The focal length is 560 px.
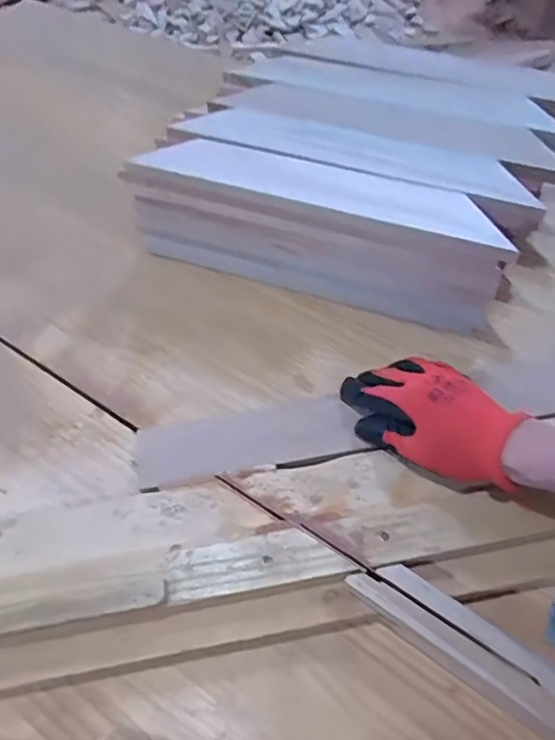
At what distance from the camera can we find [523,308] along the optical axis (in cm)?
59.4

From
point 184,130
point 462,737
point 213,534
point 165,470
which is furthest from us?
point 184,130

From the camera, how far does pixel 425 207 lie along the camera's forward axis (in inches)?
20.06

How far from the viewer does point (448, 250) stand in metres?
0.498

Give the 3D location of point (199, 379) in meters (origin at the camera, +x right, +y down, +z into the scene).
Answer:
(-0.079, 0.010, 0.569)

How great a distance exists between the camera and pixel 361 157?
552mm

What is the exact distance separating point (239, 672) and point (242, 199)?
0.420 meters

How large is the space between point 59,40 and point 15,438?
0.851 metres

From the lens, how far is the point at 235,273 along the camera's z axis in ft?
2.133

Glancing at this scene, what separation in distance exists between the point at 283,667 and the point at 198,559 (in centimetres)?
10.2

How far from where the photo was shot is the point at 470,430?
436 mm

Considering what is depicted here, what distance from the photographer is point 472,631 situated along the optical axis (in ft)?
1.258

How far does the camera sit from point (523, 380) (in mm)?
541

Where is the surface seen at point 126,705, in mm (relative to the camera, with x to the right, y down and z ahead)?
(-111, 246, 410)

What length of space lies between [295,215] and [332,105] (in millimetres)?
168

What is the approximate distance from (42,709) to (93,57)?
1.047m

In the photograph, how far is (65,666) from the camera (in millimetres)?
409

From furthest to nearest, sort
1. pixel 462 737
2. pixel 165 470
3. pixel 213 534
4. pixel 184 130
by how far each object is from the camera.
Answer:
1. pixel 184 130
2. pixel 165 470
3. pixel 213 534
4. pixel 462 737

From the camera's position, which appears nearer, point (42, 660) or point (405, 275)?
point (42, 660)

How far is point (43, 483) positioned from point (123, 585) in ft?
0.500

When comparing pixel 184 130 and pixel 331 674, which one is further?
pixel 184 130

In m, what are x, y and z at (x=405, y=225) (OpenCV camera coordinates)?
(0.114, -0.129, 0.494)
